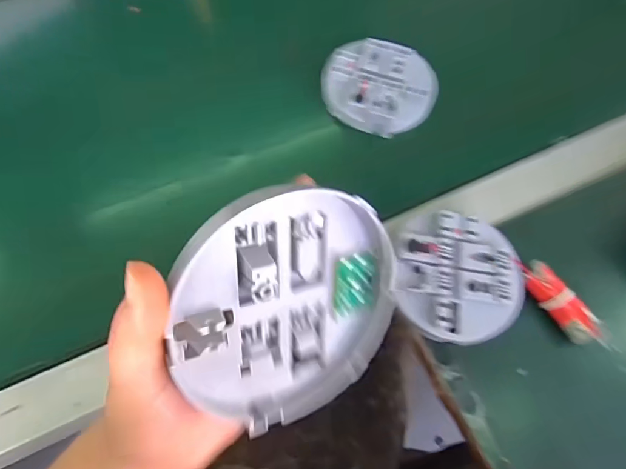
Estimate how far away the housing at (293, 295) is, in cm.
18.4
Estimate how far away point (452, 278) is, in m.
0.31
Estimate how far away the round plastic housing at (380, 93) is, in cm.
40.5
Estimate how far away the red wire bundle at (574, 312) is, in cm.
31.8
